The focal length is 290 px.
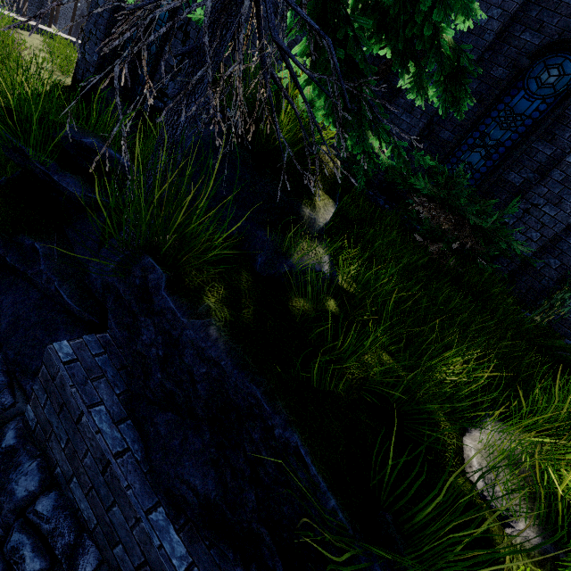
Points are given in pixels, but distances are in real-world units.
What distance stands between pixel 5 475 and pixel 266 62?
153 inches

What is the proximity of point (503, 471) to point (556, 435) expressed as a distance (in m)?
0.56

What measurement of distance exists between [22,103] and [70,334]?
8.52ft

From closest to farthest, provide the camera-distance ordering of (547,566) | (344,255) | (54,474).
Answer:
1. (547,566)
2. (54,474)
3. (344,255)

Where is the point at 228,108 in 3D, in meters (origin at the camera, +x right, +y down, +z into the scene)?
(-1.47, -4.58, 7.39)

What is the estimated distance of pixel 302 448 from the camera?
1.52m

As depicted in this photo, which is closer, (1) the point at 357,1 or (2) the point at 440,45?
(2) the point at 440,45

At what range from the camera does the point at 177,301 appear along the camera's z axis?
190 cm

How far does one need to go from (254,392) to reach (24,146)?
13.9 feet

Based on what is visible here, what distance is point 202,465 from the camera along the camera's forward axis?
1735 mm

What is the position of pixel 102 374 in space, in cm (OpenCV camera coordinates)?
(-134, 65, 209)

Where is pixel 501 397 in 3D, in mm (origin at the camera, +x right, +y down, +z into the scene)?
(1912, 990, 2523)

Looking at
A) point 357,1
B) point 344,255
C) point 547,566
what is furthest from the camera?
point 344,255

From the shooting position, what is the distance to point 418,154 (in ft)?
9.14

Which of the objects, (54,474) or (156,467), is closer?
(156,467)

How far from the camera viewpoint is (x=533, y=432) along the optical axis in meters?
2.14

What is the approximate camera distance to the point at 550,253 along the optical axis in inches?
247

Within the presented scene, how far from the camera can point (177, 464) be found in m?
1.78

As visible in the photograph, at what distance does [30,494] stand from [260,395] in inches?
81.1

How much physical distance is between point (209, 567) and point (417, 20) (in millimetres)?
4206

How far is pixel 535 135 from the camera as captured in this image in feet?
20.1

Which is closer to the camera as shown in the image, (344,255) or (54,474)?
(54,474)

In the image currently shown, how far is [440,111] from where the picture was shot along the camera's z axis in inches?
127
